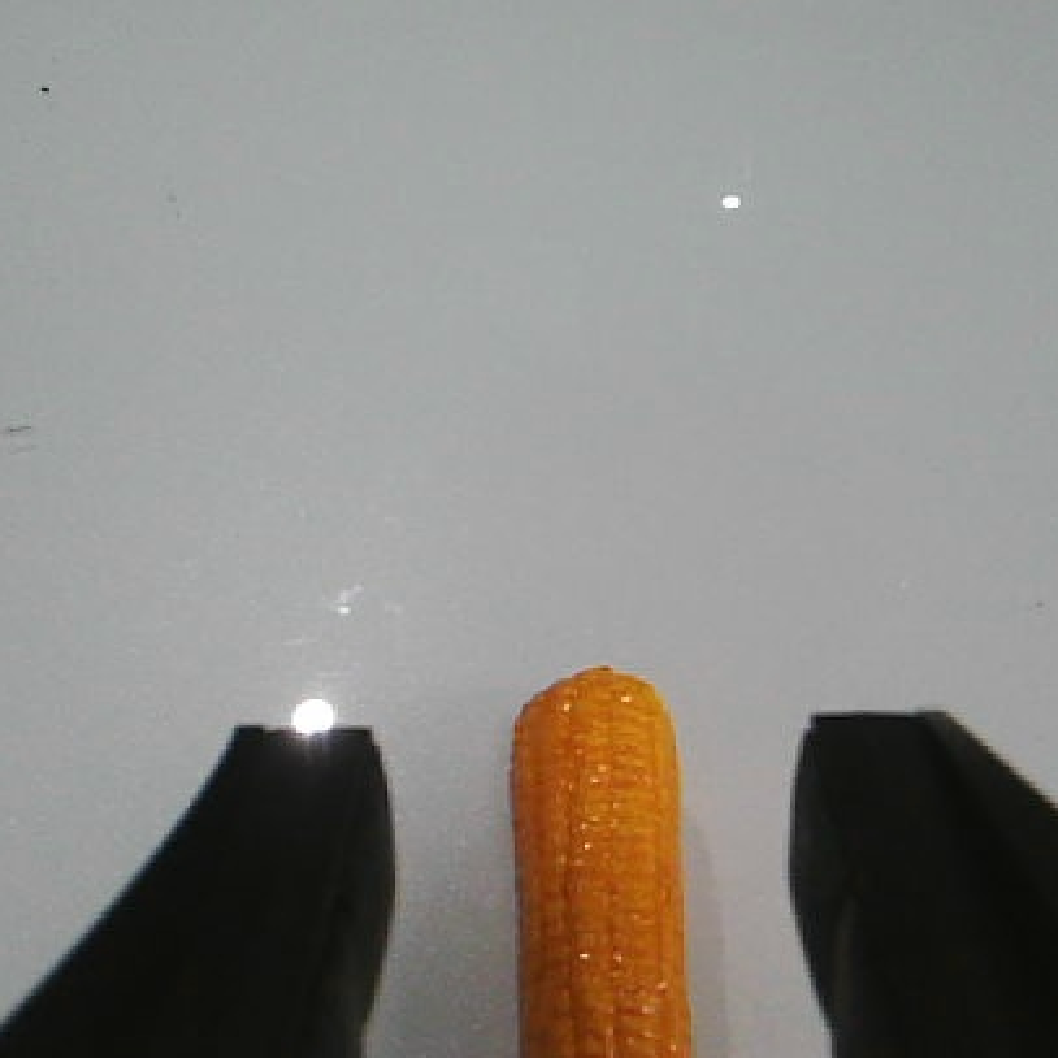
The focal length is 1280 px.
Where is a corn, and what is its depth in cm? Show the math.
Position in the image: (599, 788)
Opposite edges: (518, 897), (682, 892)
Size in pixels = √((682 - 518)² + (897 - 892)²) = 164 px
Actual size ≈ 3.9 cm
Depth = focal length · actual size / size in pixels = 1280 · 3.9 / 164 = 30.4 cm
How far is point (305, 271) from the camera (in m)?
0.514
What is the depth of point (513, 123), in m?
0.580
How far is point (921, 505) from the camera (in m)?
0.429
